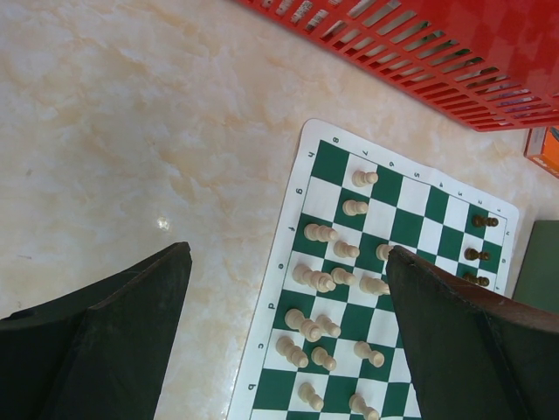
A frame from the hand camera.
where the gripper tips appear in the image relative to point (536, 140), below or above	below
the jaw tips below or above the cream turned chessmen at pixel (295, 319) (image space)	above
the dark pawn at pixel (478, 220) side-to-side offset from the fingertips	9.3 inches to the right
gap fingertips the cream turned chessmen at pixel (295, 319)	7.1 inches
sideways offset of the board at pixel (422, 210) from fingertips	6.1 inches to the right
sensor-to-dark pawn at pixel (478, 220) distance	16.4 inches
